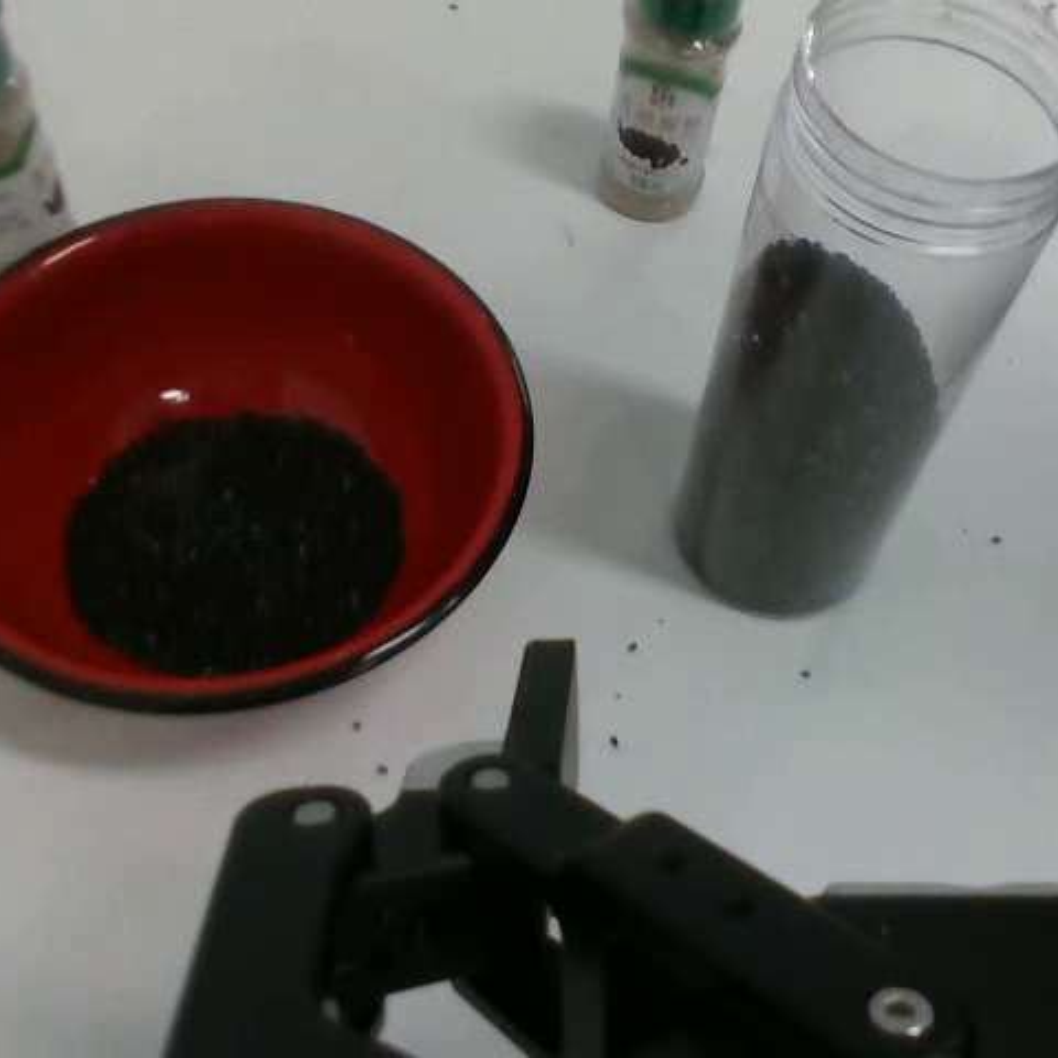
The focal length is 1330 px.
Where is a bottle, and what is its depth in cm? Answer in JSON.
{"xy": [679, 42], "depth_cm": 41.2}
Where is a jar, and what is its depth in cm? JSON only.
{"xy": [933, 122], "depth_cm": 27.5}
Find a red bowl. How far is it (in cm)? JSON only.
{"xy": [190, 309], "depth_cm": 38.8}
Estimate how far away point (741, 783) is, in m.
0.370
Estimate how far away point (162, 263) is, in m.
0.377
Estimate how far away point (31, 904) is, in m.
0.328
